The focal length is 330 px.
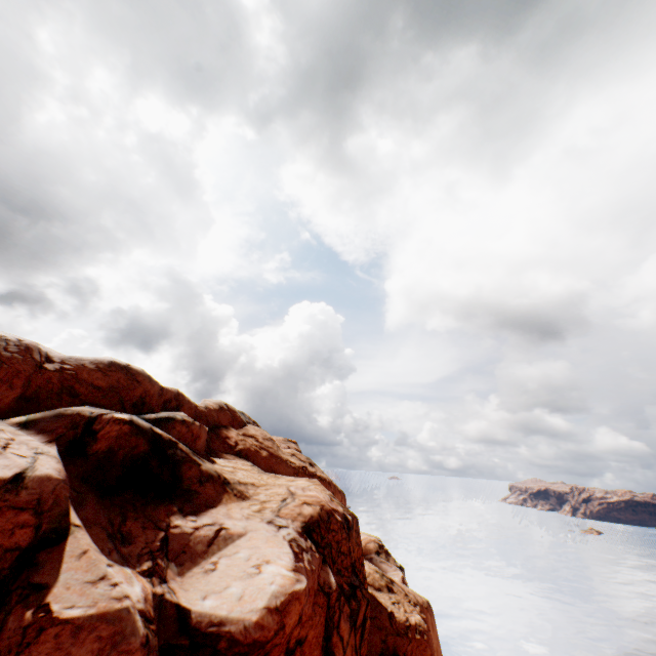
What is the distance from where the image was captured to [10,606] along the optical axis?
9852 mm

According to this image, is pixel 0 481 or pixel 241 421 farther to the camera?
pixel 241 421

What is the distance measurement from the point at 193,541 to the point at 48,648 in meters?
6.57

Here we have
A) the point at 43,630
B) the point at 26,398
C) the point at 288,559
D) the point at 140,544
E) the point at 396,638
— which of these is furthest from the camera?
the point at 396,638

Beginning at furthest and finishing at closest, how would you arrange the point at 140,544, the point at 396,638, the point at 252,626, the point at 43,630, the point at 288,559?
the point at 396,638 > the point at 288,559 > the point at 140,544 > the point at 252,626 > the point at 43,630

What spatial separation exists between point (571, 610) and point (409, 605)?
217 feet

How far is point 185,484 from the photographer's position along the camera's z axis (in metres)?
18.8

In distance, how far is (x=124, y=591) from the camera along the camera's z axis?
428 inches

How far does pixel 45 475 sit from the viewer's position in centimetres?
1295

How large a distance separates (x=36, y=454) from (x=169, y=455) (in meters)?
6.51

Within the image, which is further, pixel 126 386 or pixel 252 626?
pixel 126 386

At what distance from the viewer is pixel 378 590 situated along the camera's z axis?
25750 millimetres

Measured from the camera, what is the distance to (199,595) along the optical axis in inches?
514

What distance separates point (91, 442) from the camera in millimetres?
17078

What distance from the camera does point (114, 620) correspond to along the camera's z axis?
397 inches

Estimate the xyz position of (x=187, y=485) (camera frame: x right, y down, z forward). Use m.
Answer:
(-8.10, 9.04, 18.84)

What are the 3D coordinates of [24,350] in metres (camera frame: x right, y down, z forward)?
(-19.39, 1.41, 20.92)

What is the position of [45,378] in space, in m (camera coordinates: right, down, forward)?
(-17.45, 3.13, 20.27)

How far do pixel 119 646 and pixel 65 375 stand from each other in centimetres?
1683

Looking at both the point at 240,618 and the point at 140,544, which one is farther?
the point at 140,544

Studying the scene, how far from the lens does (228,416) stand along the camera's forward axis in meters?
34.2

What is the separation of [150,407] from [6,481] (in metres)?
13.1

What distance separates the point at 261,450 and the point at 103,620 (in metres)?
23.5
